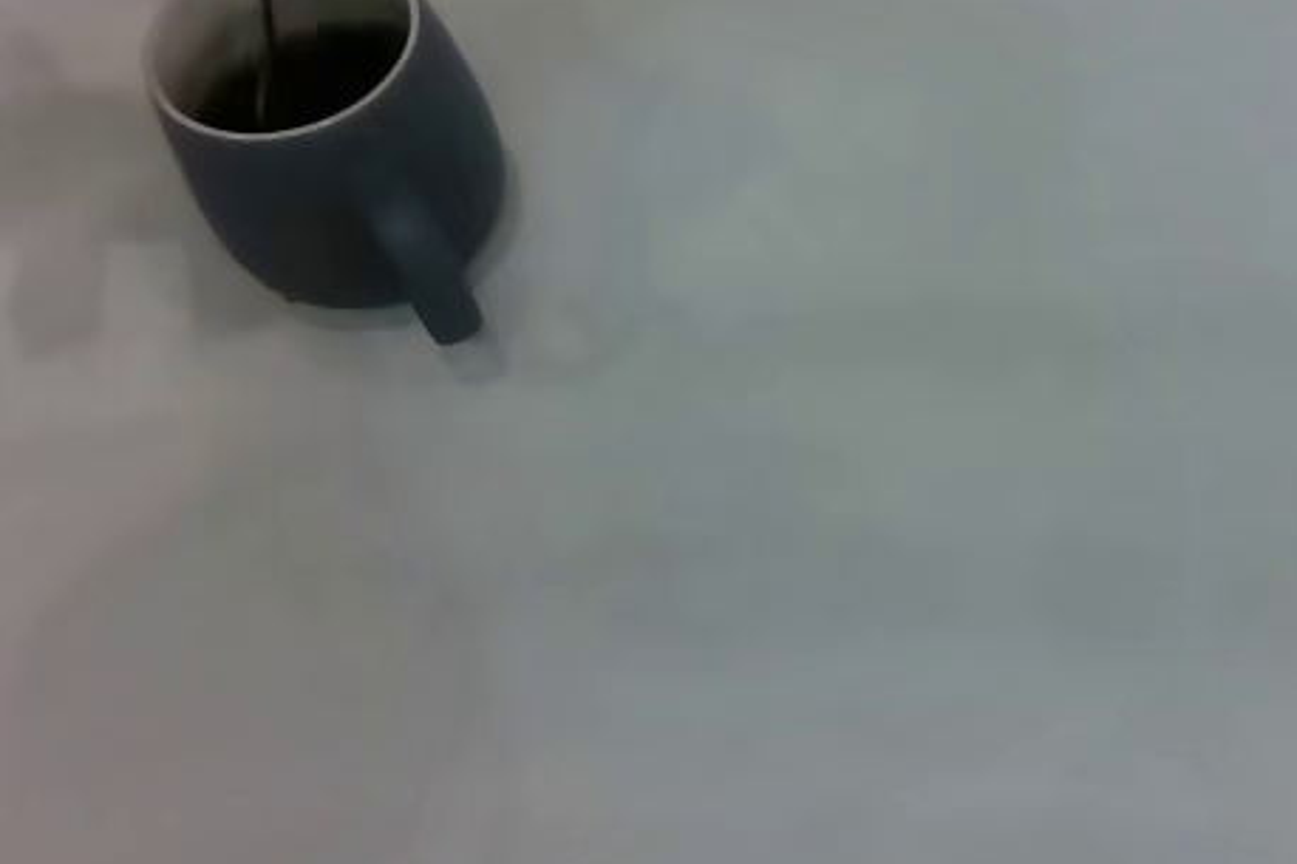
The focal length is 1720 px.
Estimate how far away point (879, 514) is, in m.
0.530
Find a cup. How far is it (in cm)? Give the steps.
Location: (369, 208)
Edges: (205, 217), (476, 82)
Size in pixels = √((476 − 205)² + (217 − 82)²) = 303 px
Physical size ≈ 9.3 cm
Distance = focal length × physical size / size in pixels = 1720 × 9.3 / 303 = 52.8 cm
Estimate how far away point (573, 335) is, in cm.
56.3
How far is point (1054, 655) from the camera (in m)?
0.507
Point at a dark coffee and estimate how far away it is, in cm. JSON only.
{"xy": [329, 66], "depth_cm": 55.3}
